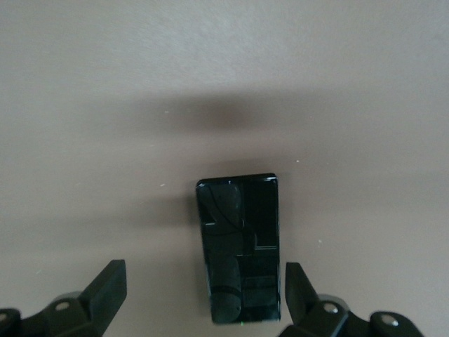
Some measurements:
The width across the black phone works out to 0.069 m.
